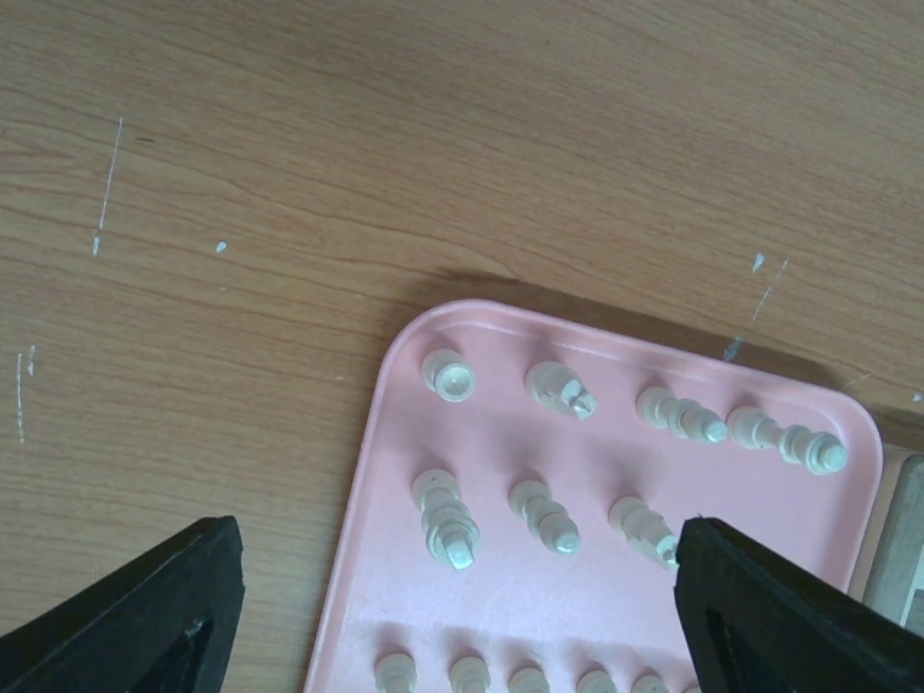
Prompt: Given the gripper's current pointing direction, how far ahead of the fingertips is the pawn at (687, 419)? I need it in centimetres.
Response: Approx. 9.9 cm

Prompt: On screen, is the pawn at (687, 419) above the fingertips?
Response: Yes

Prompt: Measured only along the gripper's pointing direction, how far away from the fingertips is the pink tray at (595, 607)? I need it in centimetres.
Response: Approx. 9.7 cm

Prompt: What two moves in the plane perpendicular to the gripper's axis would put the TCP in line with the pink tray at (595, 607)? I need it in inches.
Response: 2.2 in right, 5.0 in down

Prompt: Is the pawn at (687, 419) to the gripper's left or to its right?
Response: Right

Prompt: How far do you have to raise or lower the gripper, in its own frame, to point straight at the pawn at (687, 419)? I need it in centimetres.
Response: 3.5 cm down

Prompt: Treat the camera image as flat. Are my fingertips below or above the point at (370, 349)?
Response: Below

